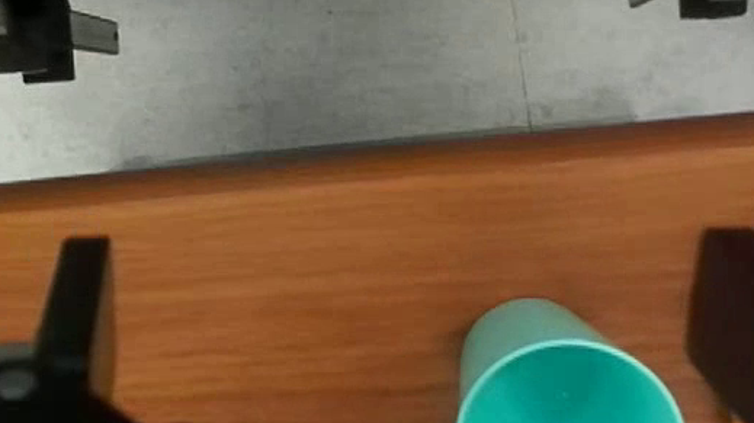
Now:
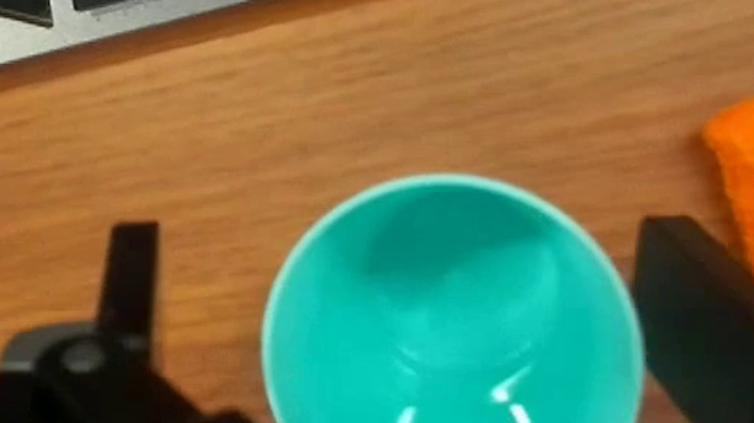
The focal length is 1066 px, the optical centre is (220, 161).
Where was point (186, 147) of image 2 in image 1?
[337, 248]
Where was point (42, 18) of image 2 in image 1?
[110, 44]
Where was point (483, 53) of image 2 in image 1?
[559, 210]
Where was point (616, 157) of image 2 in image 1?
[641, 293]
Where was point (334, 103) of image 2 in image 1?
[450, 231]
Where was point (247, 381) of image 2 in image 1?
[361, 418]
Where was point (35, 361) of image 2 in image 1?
on the gripper
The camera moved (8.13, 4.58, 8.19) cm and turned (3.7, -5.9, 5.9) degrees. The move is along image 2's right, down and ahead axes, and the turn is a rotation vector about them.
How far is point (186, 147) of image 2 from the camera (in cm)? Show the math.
Same point in image 1: (337, 248)
Lens distortion: small
Corrected for the turn = (337, 248) rotated by (-3.7, 5.9, -5.9) degrees = (463, 301)
Parallax in x = 463 - 186 = 277 px
Pixels from centre = 463 - 220 = 243 px
Depth = (focal length · move right - pixels from centre · move ahead) / parallax = (1066 · 8.13 - 243 · 8.19) / 277 = (8666.58 - 1990.17) / 277 = 6676.41 / 277 = 24.1 cm
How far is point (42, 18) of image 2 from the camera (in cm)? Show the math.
Same point in image 1: (110, 44)
Lens distortion: small
Corrected for the turn = (110, 44) rotated by (-3.7, 5.9, -5.9) degrees = (212, 120)
Parallax in x = 212 - 42 = 170 px
Pixels from centre = 212 - 220 = -8 px
Depth = (focal length · move right - pixels from centre · move ahead) / parallax = (1066 · 8.13 - (-8) · 8.19) / 170 = (8666.58 - (-65.52)) / 170 = 8732.1 / 170 = 51.4 cm
